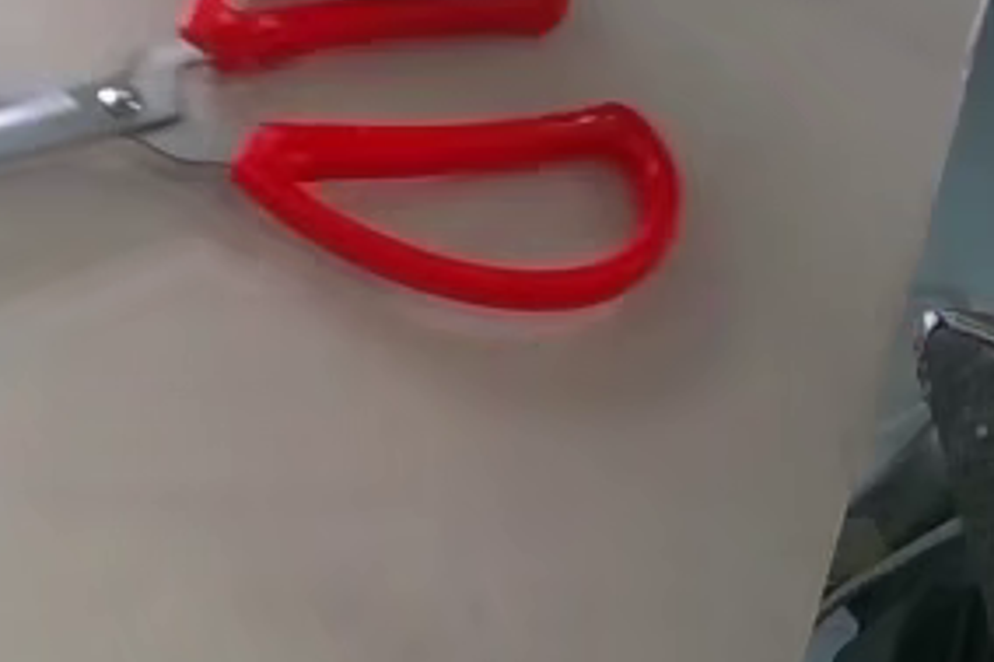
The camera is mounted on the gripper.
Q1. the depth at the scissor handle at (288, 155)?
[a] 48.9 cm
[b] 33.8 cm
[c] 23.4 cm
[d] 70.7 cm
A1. [c]

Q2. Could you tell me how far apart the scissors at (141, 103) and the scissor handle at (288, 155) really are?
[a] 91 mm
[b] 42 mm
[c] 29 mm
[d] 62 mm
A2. [c]

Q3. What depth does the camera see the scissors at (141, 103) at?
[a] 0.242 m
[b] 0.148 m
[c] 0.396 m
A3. [a]

